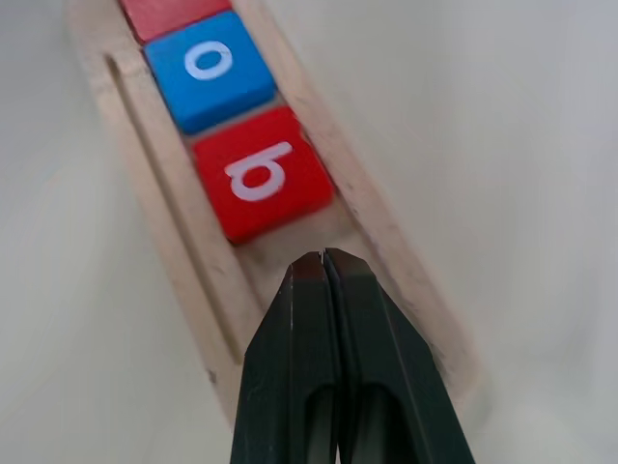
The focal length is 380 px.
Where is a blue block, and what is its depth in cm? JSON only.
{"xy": [210, 72], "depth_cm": 11.2}
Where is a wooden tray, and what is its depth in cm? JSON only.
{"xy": [226, 284], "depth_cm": 9.6}
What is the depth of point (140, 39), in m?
0.116
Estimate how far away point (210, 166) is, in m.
0.104
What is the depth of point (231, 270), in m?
0.097
